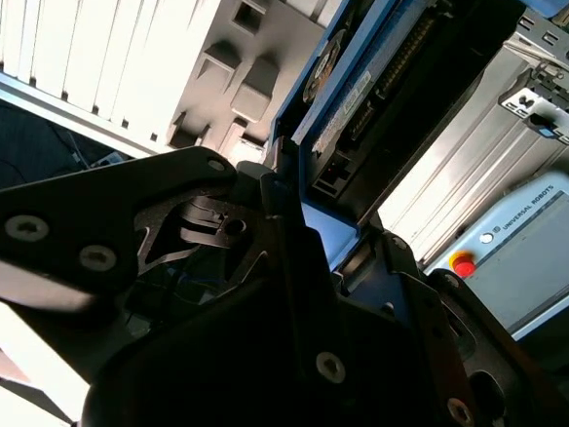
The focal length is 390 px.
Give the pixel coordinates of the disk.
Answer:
(323, 66)

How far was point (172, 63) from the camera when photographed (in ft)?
1.509

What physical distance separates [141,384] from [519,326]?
72.7cm

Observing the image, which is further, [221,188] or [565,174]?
[565,174]

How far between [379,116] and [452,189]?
461 mm

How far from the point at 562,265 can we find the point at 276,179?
606 millimetres

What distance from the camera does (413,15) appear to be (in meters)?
0.109

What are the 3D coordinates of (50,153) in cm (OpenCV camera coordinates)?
(-88.0, -22.5, 145.0)

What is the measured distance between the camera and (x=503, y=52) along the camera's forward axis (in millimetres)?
429

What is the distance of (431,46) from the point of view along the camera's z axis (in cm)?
10.8

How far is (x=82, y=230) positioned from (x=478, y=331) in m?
0.103

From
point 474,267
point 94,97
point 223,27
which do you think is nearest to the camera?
point 223,27

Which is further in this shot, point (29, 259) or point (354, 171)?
point (354, 171)

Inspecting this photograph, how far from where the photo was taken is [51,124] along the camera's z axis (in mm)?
1383

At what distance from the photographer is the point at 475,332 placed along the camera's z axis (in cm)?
10.7

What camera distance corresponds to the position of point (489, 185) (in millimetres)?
525

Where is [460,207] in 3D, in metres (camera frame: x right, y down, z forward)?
(0.252, -0.009, 0.546)

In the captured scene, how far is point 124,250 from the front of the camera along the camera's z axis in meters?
0.072
